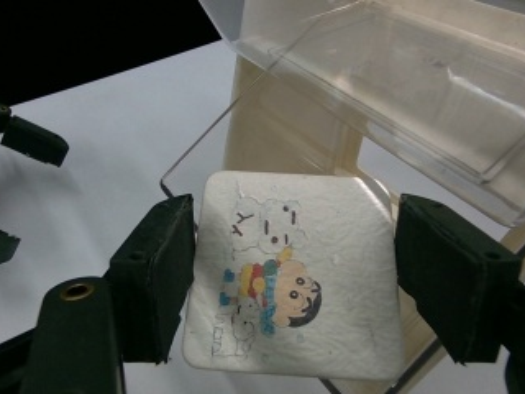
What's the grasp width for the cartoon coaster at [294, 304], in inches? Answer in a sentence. The physical width of the cartoon coaster at [294, 304] comes out to 2.0 in.
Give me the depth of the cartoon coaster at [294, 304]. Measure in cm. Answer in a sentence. From the lens, the cartoon coaster at [294, 304] is about 8.5 cm away.
